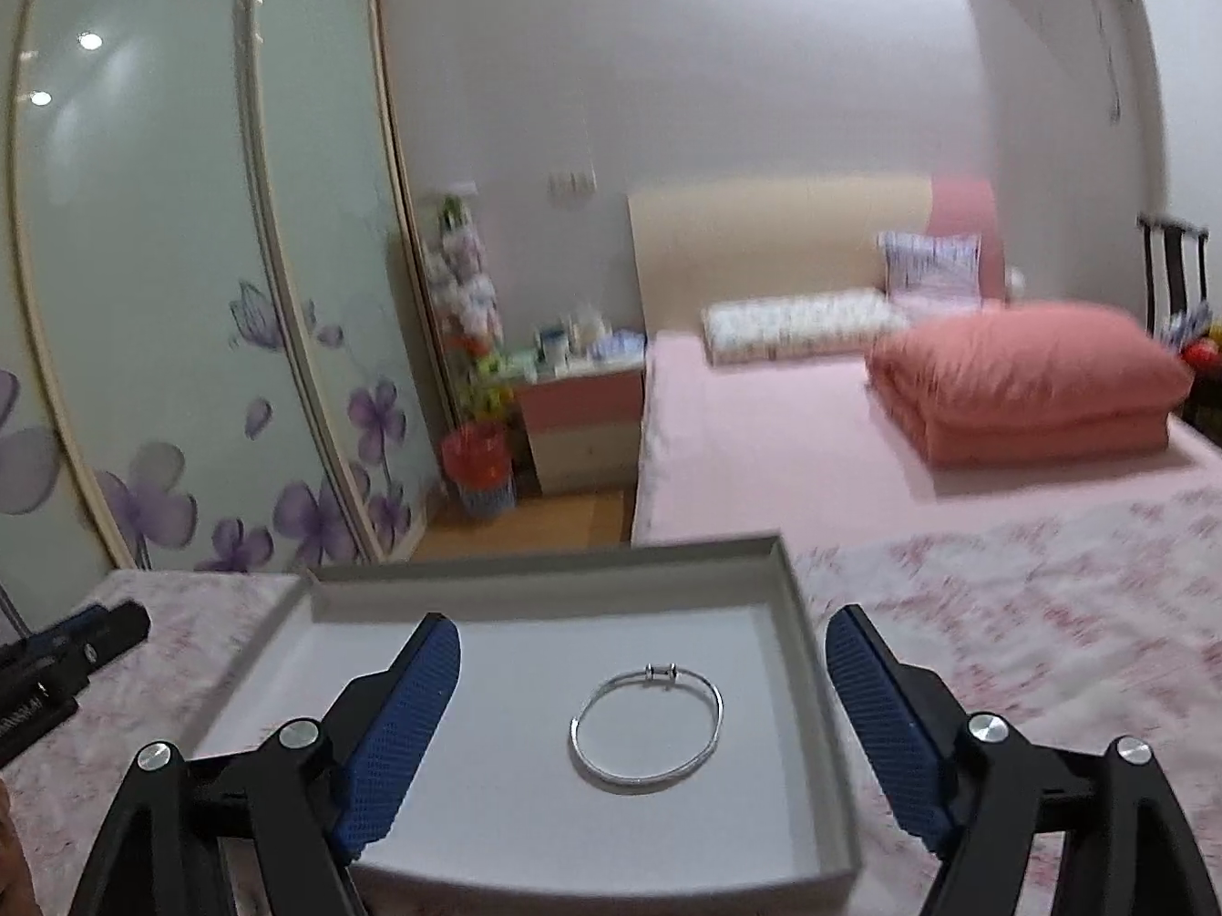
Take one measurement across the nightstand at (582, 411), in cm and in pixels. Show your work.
Physical span ≈ 45.4 cm
Endpoints: (577, 367), (593, 488)
Span in pixels = √((593 - 577)² + (488 - 367)²) = 122 px
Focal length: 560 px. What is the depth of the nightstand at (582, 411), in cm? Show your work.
Distance = focal length × physical span / span in pixels = 560 × 45.4 / 122 = 208.4 cm
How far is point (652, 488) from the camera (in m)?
1.142
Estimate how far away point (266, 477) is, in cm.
122.4
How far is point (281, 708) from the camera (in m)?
0.278
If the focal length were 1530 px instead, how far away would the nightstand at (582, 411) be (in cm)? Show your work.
Distance = focal length × physical span / span in pixels = 1530 × 45.4 / 122 = 569.4 cm
